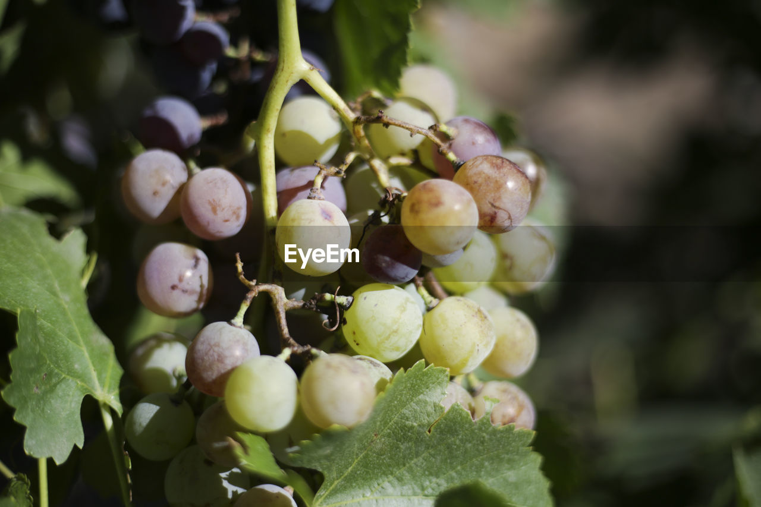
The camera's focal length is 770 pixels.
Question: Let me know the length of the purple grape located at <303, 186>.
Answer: 1.5 cm.

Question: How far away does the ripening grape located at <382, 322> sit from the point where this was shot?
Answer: 14.6 cm.

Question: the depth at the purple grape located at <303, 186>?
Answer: 15.8 cm.

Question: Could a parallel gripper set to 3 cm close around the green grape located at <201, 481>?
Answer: Yes.

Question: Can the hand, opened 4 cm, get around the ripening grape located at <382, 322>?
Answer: Yes.

